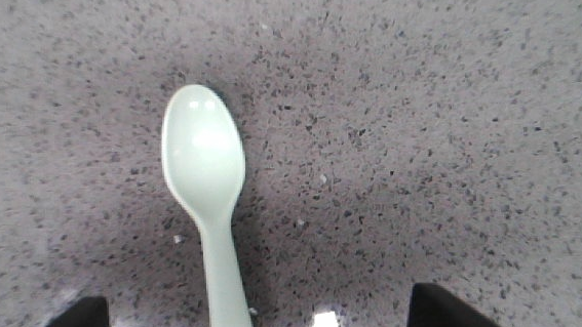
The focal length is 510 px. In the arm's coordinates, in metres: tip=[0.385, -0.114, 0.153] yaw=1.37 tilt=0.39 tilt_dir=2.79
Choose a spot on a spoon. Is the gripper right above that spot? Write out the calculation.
Spoon: pixel (202, 158)
Going straight down, the gripper lands at: (240, 273)
Offset right in the image ≈ -0.015 m
Offset up in the image ≈ 0.045 m
Image right, in the arm's axes = (cos(yaw), sin(yaw)) = (cos(1.37), sin(1.37)) = (0.199, 0.980)
Image up, in the arm's axes = (-sin(yaw), cos(yaw)) = (-0.980, 0.199)
Move = offset right · image right + offset up · image up = -0.015 · (0.199, 0.980) + 0.045 · (-0.980, 0.199) = (-0.047, -0.006) m
Target = tip + move = (0.385, -0.114) + (-0.047, -0.006) = (0.338, -0.120) m
Length of the move = √((-0.047)² + (-0.006)²) = 0.047 m
Lined up (within 0.02 m)? 0.047 ≥ 0.02, so no
